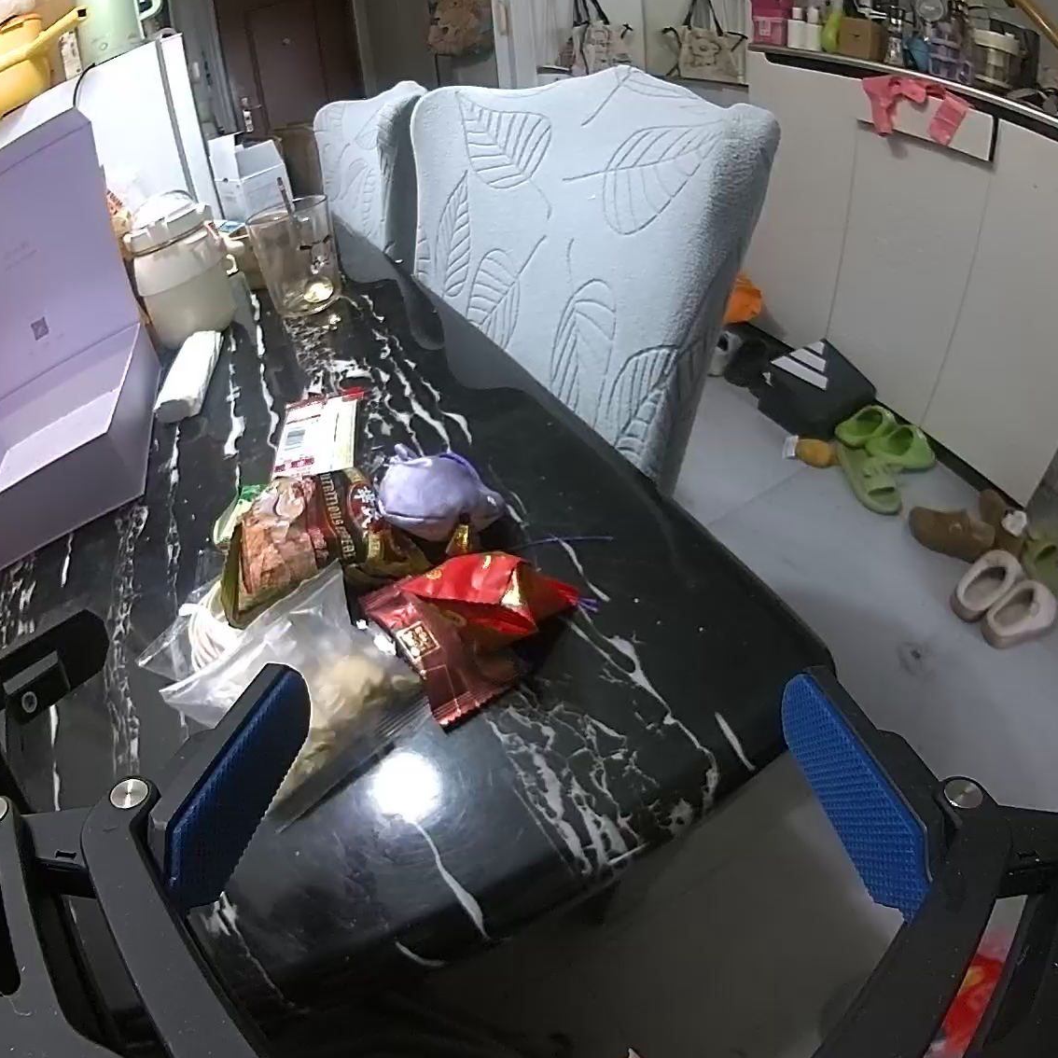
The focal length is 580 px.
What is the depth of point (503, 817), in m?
0.189
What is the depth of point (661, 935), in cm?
66.7
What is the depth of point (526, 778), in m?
0.201
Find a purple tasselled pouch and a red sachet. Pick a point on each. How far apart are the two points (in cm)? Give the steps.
Purple tasselled pouch: at (425, 497), depth ≈ 25.5 cm
Red sachet: at (498, 594), depth ≈ 21.3 cm
Gap across the image ≈ 5.2 cm
Depth gap = 25.5 - 21.3 = 4.2 cm
Distance = √(gap across the image² + depth gap²) = √(5.2² + 4.2²) = 6.7 cm
